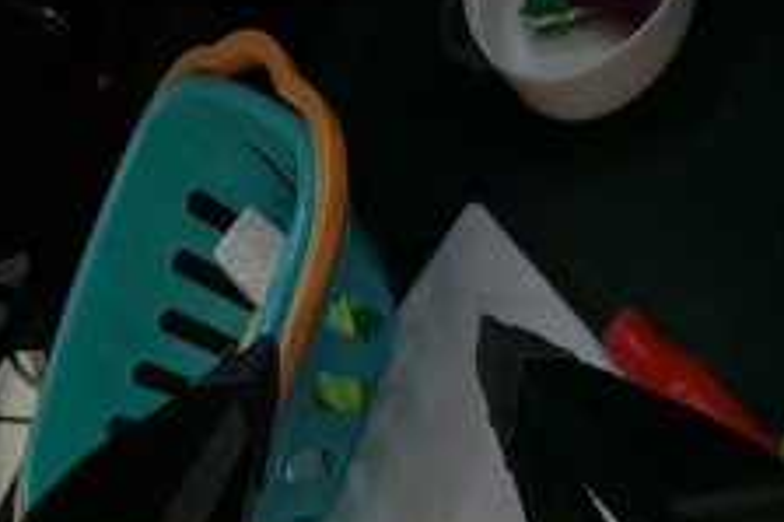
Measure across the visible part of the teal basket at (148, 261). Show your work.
Physical size ≈ 17.9 cm
Opposite edges: (83, 264), (375, 373)
Apparent size = √((375 − 83)² + (373 − 264)²) = 312 px
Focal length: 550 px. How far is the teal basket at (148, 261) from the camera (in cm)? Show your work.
Depth = focal length × physical size / apparent size = 550 × 17.9 / 312 = 31.6 cm
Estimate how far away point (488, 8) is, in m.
0.304
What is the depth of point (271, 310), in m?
0.225
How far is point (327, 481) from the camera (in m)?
0.320
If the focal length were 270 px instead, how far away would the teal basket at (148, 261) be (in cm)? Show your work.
Depth = focal length × physical size / apparent size = 270 × 17.9 / 312 = 15.5 cm
